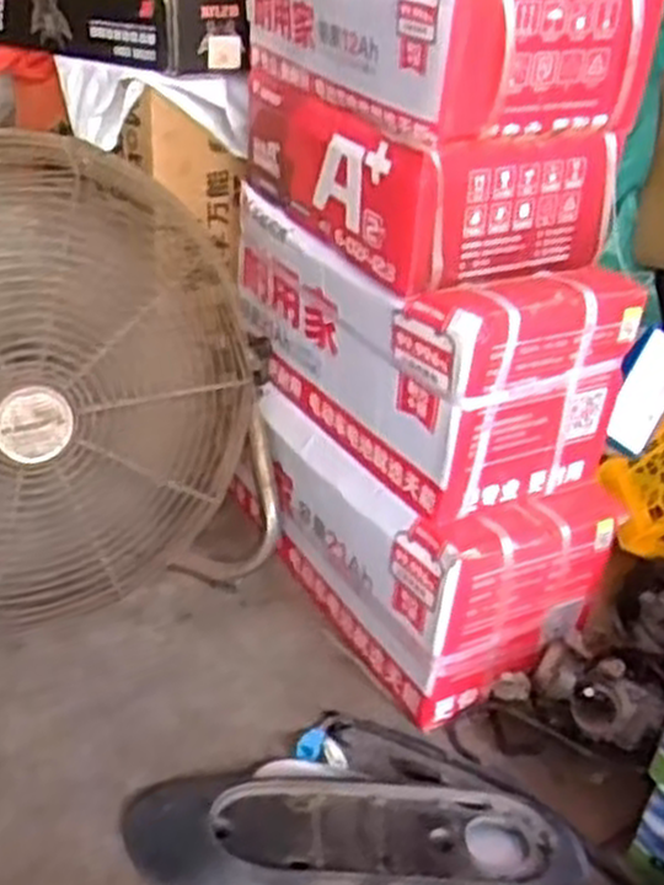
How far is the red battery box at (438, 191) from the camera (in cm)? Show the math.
Endpoints: (247, 171), (609, 223)
Actual span ≈ 34.9 cm
Span in the image = √((609 − 247)² + (223 − 171)²) = 366 px
Focal length ≈ 980 px
Distance from the camera = focal length × actual span ÷ span in the image = 980 × 34.9 ÷ 366 = 93.4 cm
